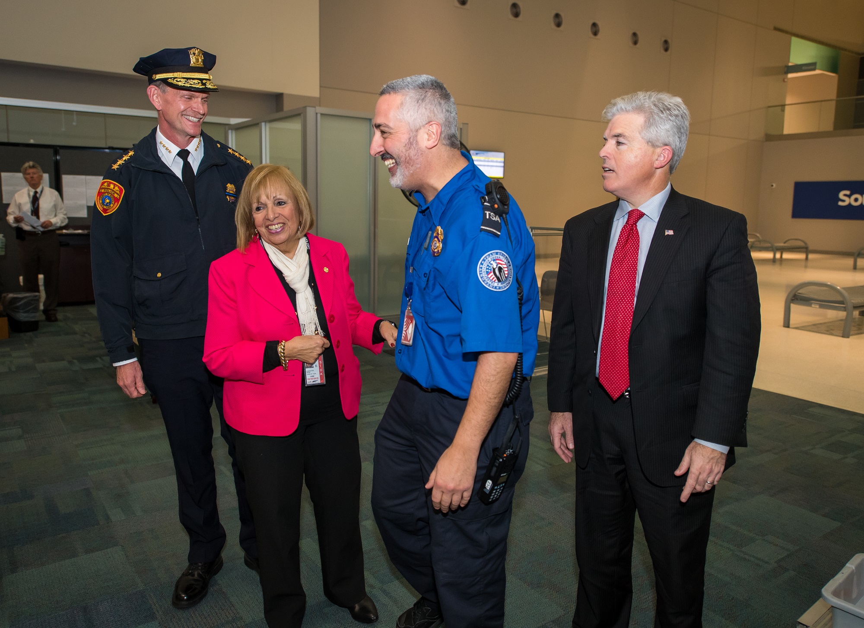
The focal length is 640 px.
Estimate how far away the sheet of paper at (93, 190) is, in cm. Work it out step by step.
Opposite edges: (92, 175), (92, 205)
Actual span ≈ 39.7 cm
Span in the image = 205 - 175 = 30 px
Distance = focal length × actual span / span in the image = 640 × 39.7 / 30 = 846.9 cm
